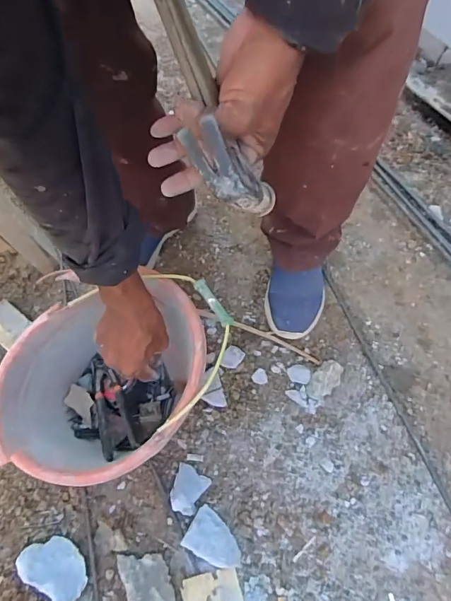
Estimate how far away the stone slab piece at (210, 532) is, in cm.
60.1
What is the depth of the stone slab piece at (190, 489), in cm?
63.3
